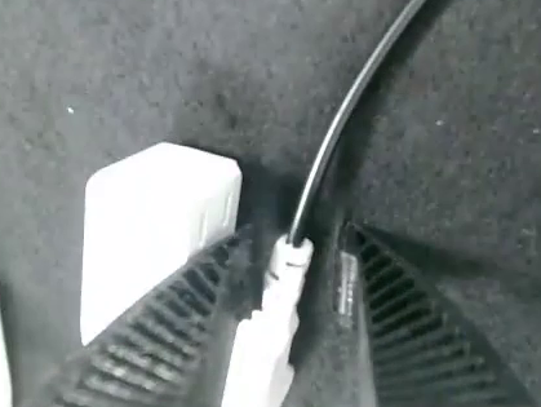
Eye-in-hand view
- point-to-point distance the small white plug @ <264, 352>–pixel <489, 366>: 2.0 in.
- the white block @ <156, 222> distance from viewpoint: 4.5 in.
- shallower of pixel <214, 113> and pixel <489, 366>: Pixel <489, 366>.
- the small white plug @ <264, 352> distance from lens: 4.9 in.
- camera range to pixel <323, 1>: 4.4 in.
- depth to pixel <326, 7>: 4.4 in.
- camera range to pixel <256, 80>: 4.9 in.
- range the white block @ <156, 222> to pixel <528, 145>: 2.8 in.
